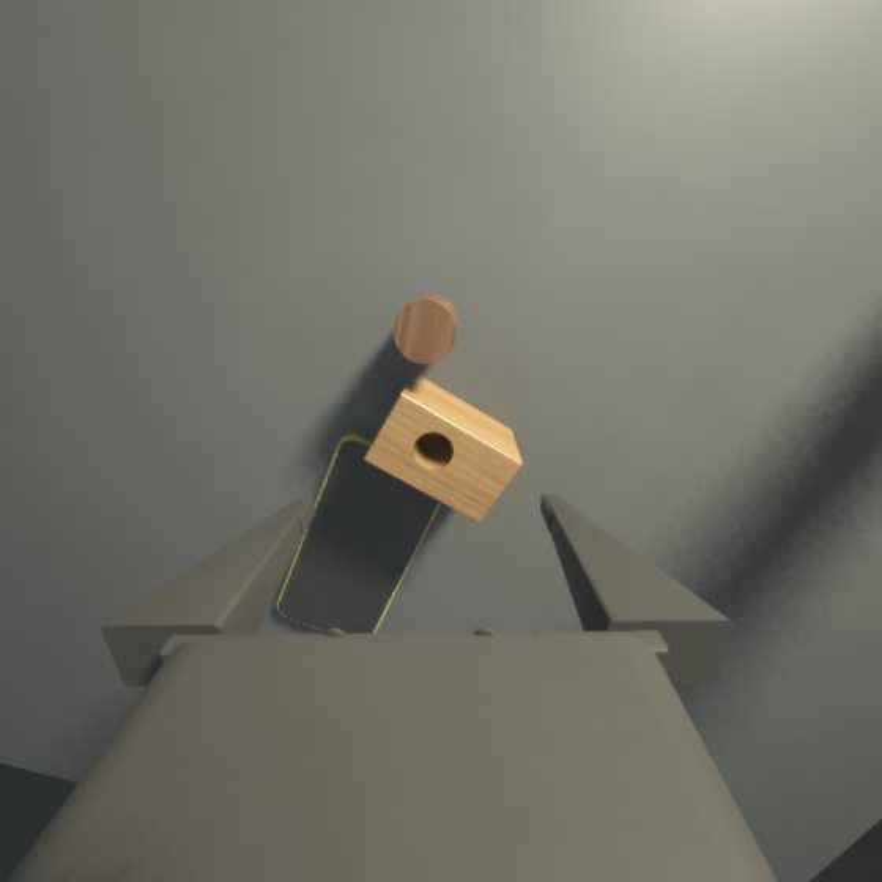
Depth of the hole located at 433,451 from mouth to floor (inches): 1.0 inches
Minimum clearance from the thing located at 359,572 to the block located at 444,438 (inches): 0.2 inches
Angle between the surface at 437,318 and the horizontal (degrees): 0 degrees
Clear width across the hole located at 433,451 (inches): 0.8 inches
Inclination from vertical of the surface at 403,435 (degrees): 90 degrees
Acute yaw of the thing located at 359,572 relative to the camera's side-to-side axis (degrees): 66 degrees
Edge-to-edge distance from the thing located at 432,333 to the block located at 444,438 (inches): 0.6 inches
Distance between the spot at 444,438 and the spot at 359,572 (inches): 4.8 inches
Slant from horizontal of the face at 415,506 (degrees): 0 degrees
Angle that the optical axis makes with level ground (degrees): 69 degrees
